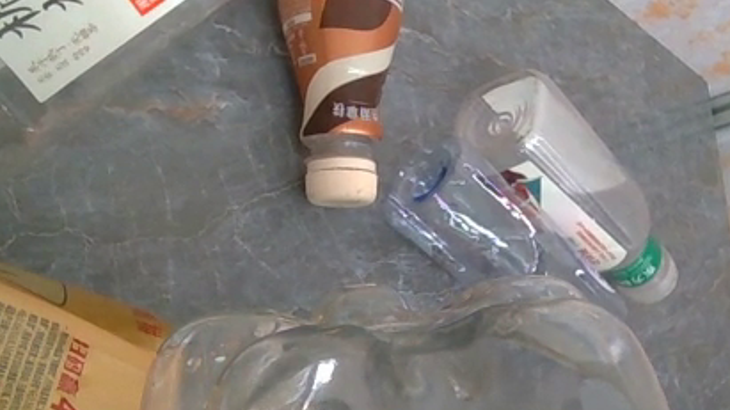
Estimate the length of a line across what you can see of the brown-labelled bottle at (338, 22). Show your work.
Actual span ≈ 5.3 cm
Opposite edges: (283, 22), (400, 22)
Apparent span = 400 - 283 = 117 px
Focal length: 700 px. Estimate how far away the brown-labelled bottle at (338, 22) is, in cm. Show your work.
Distance = focal length × actual span / apparent span = 700 × 5.3 / 117 = 31.7 cm
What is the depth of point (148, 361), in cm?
19.3
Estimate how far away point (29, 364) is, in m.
0.170
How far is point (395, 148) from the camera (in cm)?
37.7
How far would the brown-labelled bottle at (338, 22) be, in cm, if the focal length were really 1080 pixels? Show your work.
Distance = focal length × actual span / apparent span = 1080 × 5.3 / 117 = 48.9 cm
